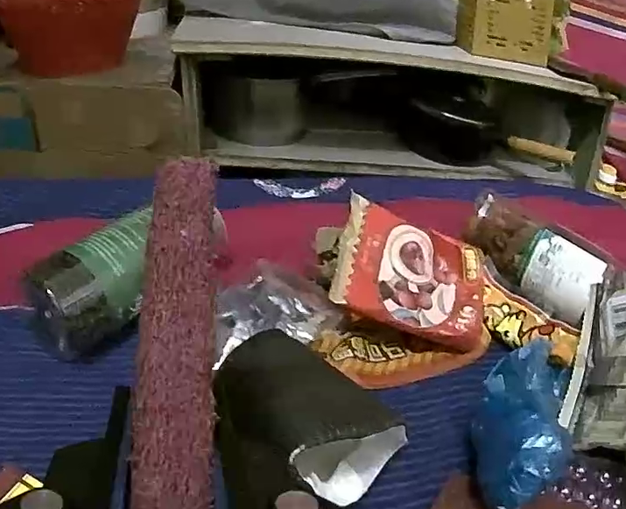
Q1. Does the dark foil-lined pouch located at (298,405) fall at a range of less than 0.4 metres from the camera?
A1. Yes

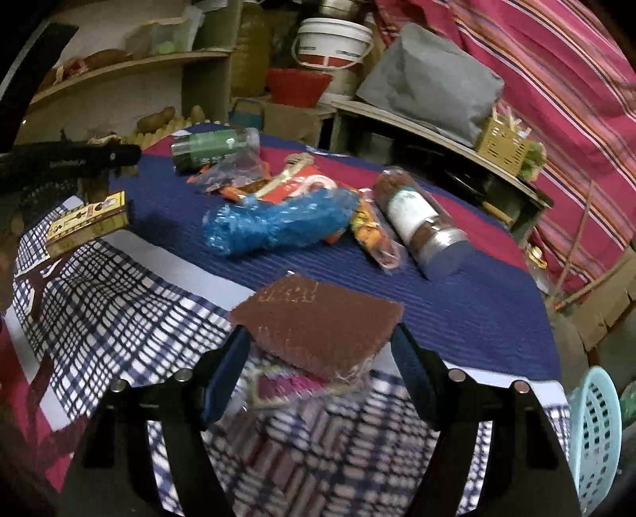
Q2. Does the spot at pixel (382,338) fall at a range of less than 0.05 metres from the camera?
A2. No

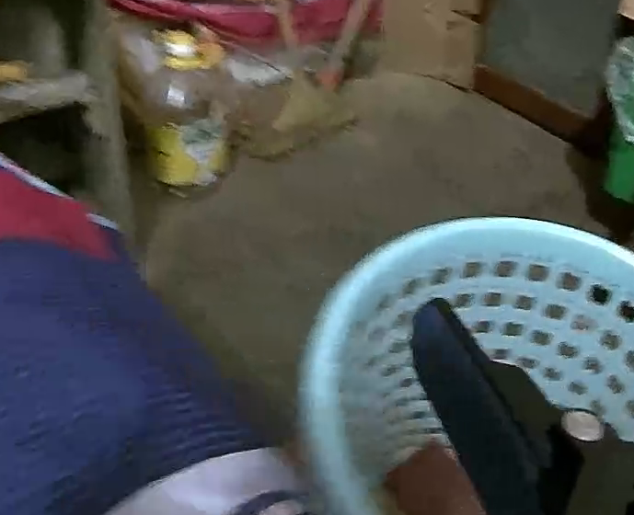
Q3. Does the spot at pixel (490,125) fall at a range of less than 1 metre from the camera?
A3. No

